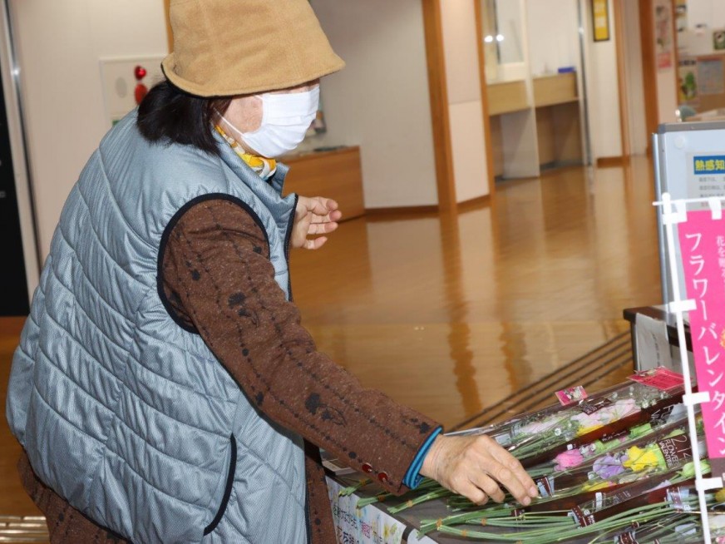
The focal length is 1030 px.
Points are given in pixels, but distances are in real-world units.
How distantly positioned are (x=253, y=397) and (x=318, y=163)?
29.3ft

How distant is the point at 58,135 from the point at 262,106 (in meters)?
5.26

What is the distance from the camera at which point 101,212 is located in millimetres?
1377

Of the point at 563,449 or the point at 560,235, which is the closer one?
the point at 563,449

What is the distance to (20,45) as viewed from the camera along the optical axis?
612 centimetres

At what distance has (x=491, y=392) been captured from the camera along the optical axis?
4.21 m

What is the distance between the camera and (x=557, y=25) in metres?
14.0

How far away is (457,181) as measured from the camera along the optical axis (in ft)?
34.3

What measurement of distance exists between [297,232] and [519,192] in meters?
9.83

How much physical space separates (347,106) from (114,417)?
947cm

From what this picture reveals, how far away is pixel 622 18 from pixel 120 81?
9881 mm

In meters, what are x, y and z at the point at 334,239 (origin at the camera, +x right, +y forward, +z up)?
(-0.25, 9.23, 0.29)

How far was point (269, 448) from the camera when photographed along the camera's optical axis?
1348 millimetres

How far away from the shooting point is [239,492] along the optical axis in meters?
1.33

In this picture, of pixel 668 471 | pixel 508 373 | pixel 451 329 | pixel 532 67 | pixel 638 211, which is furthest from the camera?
pixel 532 67

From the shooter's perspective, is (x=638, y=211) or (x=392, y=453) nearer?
(x=392, y=453)

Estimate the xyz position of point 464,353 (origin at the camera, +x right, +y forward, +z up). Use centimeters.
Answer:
(48, 487, -38)

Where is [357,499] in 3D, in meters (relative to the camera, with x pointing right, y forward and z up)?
(-0.01, 1.54, -0.34)

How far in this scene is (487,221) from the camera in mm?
9299

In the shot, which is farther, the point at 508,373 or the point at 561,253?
the point at 561,253

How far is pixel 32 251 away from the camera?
20.8 feet

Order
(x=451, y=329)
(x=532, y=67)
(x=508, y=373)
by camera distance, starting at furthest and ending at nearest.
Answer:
1. (x=532, y=67)
2. (x=451, y=329)
3. (x=508, y=373)

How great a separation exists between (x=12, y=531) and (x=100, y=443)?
2.18 m
